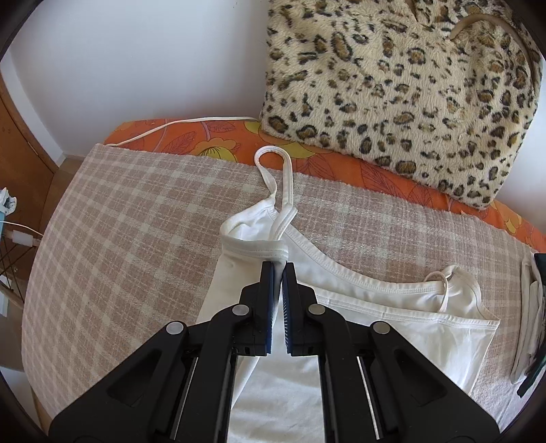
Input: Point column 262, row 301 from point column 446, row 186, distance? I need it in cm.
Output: 26.0 cm.
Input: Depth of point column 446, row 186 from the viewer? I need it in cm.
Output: 19.9 cm.
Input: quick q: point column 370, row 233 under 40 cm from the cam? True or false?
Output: True.
